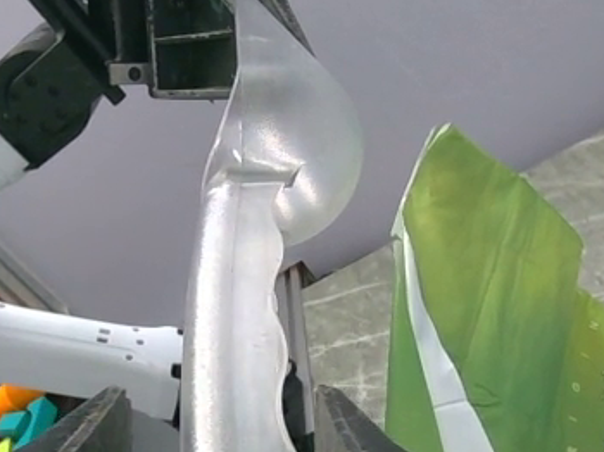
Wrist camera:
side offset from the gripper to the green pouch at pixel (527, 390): 10 cm to the right
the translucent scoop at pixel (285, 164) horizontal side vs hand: right
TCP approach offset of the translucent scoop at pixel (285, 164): 7 cm
